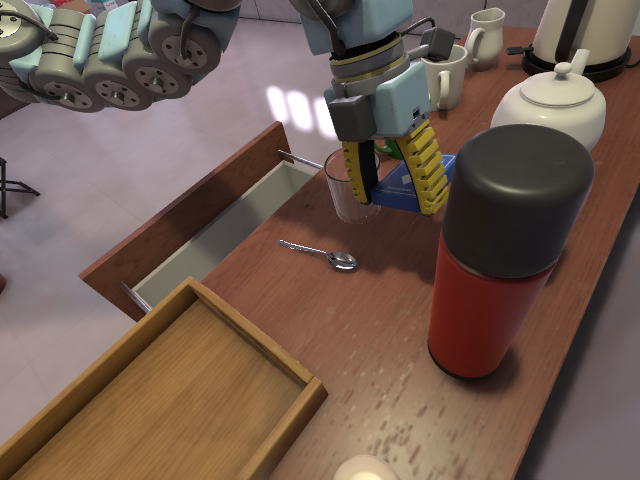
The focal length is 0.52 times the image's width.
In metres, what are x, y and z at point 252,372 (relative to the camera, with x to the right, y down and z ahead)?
(-0.079, 0.155, 0.405)

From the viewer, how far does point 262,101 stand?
255.8 centimetres

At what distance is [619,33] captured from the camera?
59.7cm

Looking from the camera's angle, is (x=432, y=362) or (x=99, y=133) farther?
(x=99, y=133)

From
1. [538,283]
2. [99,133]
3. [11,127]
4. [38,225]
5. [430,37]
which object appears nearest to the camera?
[538,283]

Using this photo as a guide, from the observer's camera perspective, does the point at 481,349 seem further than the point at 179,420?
No

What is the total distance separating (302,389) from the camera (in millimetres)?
382

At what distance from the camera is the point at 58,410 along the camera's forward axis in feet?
1.287

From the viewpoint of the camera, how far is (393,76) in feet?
0.918

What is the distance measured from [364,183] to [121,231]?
1897 millimetres

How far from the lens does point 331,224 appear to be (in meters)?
0.544

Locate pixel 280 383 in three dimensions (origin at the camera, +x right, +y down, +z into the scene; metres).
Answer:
(-0.045, 0.162, 0.391)

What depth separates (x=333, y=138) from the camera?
6.845 ft

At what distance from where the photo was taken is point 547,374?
355 millimetres

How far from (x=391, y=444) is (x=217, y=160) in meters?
2.085

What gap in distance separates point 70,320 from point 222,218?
127.1 centimetres

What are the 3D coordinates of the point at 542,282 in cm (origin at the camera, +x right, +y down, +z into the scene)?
(14.7, 2.8, 22.8)

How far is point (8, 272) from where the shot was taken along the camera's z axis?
73.19 inches

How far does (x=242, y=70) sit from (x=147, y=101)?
285.8cm

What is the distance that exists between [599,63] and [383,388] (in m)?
0.700

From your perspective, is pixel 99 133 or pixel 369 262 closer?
pixel 369 262

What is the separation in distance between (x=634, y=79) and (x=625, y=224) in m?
0.317

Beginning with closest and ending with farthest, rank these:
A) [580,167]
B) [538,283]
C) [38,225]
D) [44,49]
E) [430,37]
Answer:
[580,167], [538,283], [430,37], [44,49], [38,225]
